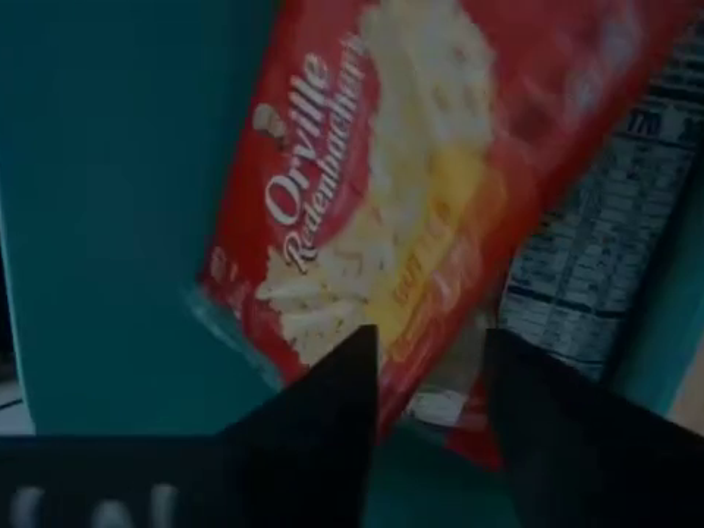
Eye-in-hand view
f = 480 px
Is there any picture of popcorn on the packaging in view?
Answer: Yes, there is.
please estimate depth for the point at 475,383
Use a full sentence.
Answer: Along the camera's viewing axis, the point at 475,383 is 0.160 m out.
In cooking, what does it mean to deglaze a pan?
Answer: It means adding liquid to a hot pan to loosen and dissolve the browned bits stuck to the bottom.
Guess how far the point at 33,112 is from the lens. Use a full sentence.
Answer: Relative to the camera, the point at 33,112 sits at a depth of 0.149 m.
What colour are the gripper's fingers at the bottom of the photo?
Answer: Black
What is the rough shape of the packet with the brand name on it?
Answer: Roughly rectangular
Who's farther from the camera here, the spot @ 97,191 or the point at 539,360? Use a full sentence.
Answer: Between the spot @ 97,191 and the point at 539,360, the more distant from the lens is the spot @ 97,191.
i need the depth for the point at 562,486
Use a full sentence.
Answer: The range from the camera to the point at 562,486 is 0.066 m.
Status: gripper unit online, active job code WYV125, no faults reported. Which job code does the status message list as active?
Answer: The active job code is WYV125.
